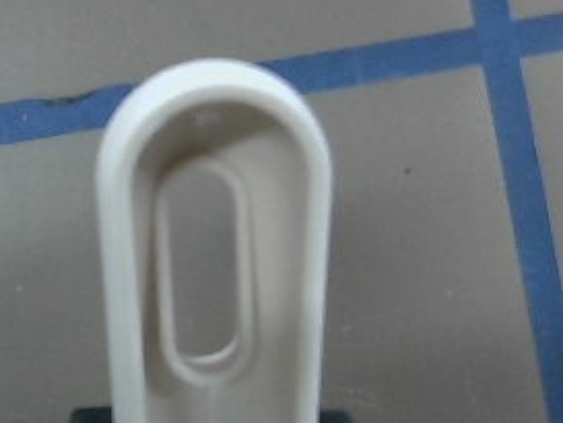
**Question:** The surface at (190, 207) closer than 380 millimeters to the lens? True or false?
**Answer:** true

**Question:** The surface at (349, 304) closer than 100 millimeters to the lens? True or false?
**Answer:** false

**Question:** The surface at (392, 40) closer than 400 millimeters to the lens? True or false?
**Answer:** true

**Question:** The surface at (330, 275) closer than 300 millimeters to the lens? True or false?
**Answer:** true

